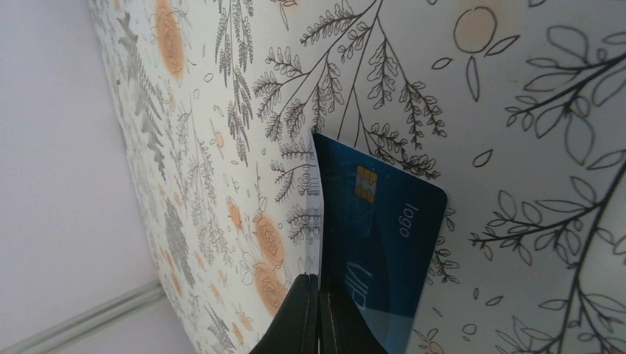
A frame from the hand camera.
The range from the camera to point (104,265) is fifty-four centimetres.
Point (80,228) has a depth from the camera of forty-nine centimetres.
The range from the camera to point (284,106) is thirteen centimetres.
From where the picture was taken, point (113,315) is about fifty-seven centimetres away.
Measured from the camera, point (181,223) sits behind point (191,33) by fifteen centimetres.
The 3D distance between point (378,240) and point (191,33) comes to fifteen centimetres.
Measured in 3D, the distance from point (284,106) to point (80,228) is fifty-one centimetres.
